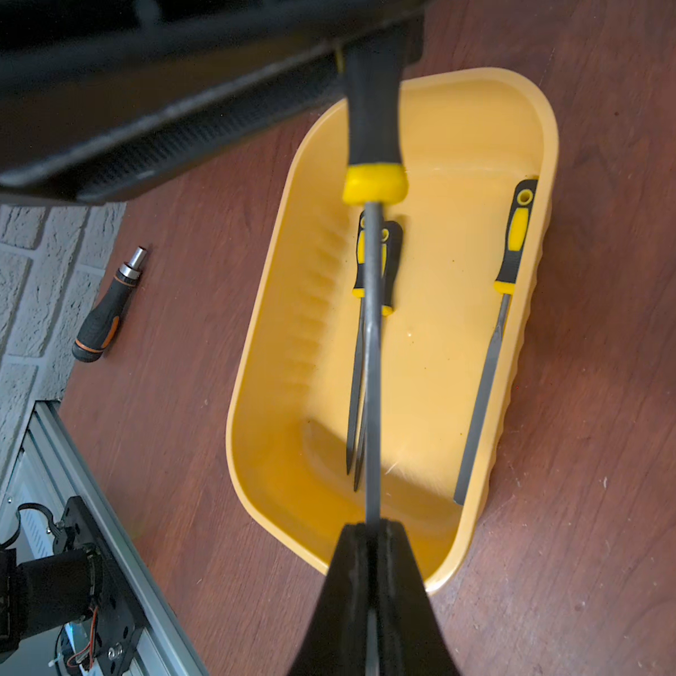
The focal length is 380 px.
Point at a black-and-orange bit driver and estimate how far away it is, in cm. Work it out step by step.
Location: (103, 310)
Edges: (81, 361), (145, 248)
Size in the image = √((145 − 81)² + (361 − 248)²) = 130 px
Actual size ≈ 15.3 cm
Distance from the camera = focal length × actual size / size in the image = 380 × 15.3 / 130 = 44.7 cm
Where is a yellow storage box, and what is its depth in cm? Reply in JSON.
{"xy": [546, 136], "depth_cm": 16.1}
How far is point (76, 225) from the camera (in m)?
0.549
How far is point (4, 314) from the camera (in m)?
0.525
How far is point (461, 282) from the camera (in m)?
0.237
